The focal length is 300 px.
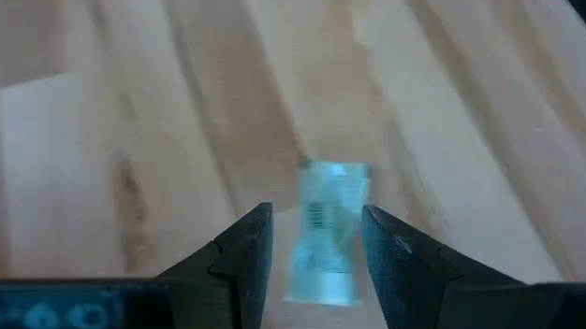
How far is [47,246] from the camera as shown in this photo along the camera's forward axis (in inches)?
4.57

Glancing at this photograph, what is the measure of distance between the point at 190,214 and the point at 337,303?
6.7 cm

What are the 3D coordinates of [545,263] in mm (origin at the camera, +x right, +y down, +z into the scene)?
(105, 41, 124)

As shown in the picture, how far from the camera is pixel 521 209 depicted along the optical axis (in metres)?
0.131

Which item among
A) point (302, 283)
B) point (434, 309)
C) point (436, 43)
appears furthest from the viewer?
point (436, 43)

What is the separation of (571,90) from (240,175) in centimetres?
17.1

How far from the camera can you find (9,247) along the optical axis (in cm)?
11.5

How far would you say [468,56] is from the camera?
15.6 cm

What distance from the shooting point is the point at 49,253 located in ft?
0.378

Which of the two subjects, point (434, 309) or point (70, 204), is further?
point (70, 204)

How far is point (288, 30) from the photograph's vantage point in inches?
6.08

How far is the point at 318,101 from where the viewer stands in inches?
5.60

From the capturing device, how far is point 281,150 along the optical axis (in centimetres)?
13.3

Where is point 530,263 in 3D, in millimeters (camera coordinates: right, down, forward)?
(99, 41, 124)

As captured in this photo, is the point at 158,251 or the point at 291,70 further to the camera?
the point at 291,70

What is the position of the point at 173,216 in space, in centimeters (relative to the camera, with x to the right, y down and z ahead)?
(-4.8, 2.1, 12.2)

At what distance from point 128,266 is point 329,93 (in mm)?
112

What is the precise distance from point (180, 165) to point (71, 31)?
0.091 metres

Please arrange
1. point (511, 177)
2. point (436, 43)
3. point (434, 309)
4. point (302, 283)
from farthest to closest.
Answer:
point (436, 43) → point (511, 177) → point (302, 283) → point (434, 309)

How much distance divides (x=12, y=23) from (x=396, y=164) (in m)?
0.194

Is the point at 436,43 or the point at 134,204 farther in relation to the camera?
the point at 436,43

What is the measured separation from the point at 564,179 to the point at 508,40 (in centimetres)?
7.8

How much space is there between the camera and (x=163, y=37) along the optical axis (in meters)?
0.149
